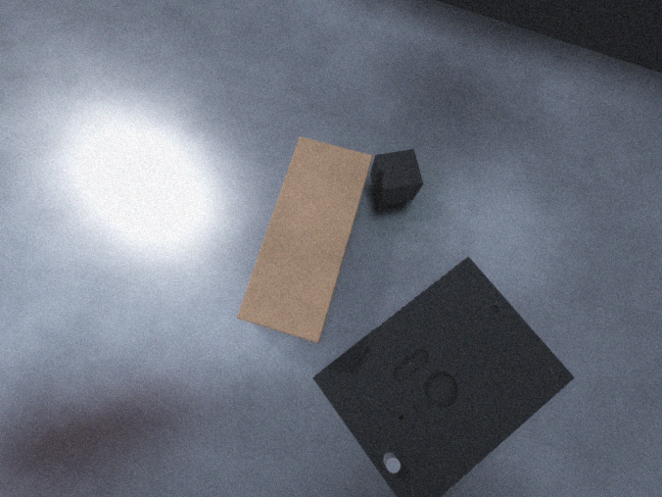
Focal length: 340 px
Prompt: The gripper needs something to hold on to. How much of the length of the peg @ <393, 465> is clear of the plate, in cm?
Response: 1.3

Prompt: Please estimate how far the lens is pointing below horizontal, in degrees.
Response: 74

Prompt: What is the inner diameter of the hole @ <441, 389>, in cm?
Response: 2.8

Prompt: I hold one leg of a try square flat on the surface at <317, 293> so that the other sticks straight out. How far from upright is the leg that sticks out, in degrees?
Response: 0

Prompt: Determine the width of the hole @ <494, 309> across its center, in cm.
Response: 0.8

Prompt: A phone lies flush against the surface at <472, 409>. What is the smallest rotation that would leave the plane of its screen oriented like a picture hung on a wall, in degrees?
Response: 90

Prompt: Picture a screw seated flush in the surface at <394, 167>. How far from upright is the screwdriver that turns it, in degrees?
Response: 0

